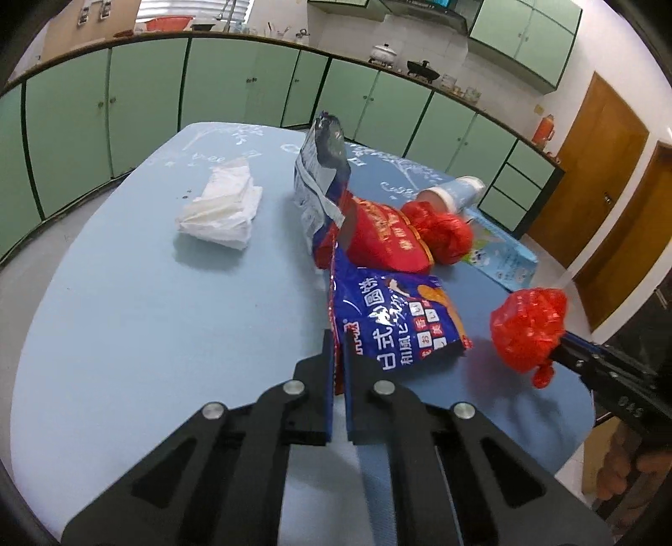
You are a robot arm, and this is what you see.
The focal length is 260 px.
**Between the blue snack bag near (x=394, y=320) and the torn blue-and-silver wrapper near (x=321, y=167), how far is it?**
4.0 in

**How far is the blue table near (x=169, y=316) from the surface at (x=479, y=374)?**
8.7 in

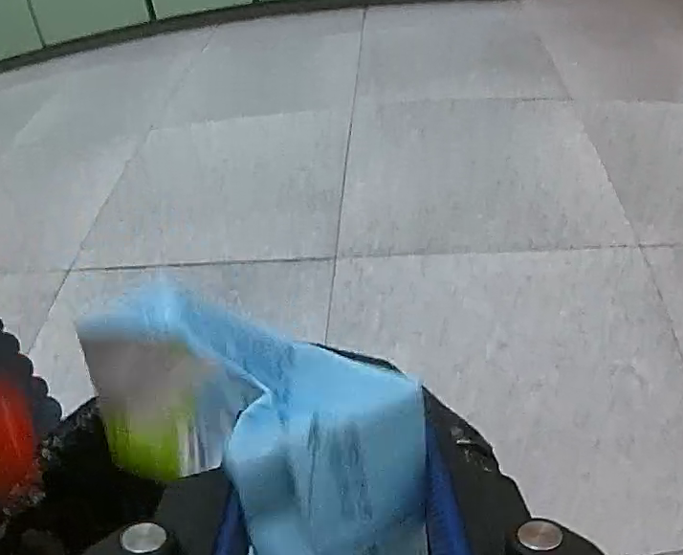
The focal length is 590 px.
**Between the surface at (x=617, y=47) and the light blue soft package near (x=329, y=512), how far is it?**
63.8 in

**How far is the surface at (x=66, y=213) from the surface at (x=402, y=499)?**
46.8 in

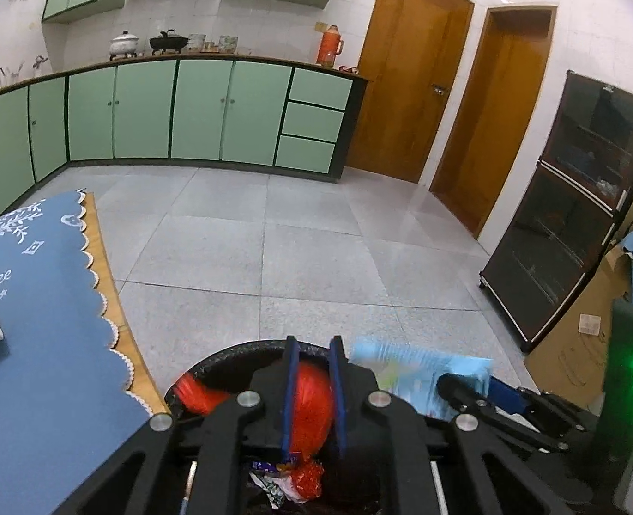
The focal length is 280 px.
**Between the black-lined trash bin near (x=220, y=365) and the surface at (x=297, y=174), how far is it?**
65.5 in

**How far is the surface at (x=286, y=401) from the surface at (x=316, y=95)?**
71.6 in

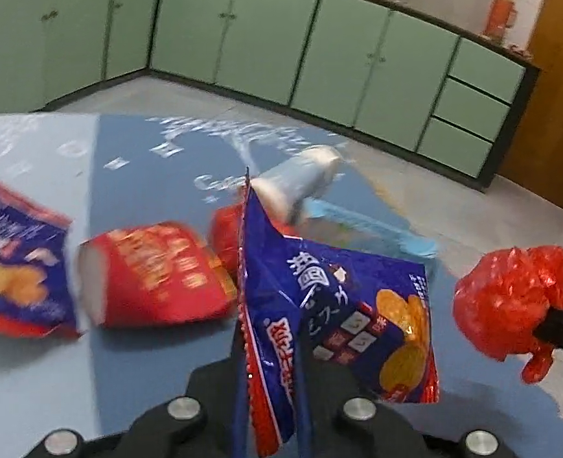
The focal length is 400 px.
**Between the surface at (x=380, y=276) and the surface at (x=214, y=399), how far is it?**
3.2 in

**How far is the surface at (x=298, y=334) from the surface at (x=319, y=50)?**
80.5 in

